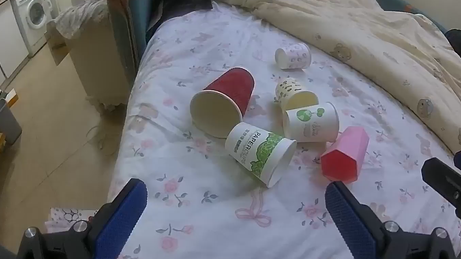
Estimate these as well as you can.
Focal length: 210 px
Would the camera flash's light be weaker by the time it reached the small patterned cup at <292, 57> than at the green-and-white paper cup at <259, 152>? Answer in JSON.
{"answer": "yes"}

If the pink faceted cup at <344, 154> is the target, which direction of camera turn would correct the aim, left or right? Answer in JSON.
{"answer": "right"}

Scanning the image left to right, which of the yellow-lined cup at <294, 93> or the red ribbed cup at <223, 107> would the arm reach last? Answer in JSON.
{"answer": "the yellow-lined cup"}

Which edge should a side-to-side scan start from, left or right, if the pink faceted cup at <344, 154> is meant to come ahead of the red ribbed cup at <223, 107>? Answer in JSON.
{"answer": "right"}

